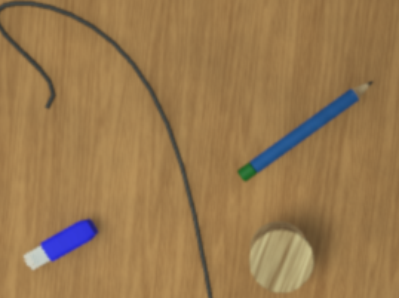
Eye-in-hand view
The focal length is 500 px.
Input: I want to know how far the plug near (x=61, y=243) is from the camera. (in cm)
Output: The camera is 34.8 centimeters from the plug near (x=61, y=243).
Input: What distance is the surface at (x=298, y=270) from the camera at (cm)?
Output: Roughly 31.0 centimeters from the viewpoint.
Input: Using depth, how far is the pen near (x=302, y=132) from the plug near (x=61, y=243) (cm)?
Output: It's about 17.8 centimeters.
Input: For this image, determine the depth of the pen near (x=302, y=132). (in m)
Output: The pen near (x=302, y=132) sits about 0.335 meters away.
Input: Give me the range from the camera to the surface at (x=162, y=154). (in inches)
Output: It's 14.0 inches away.
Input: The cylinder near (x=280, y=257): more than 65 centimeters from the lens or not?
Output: no
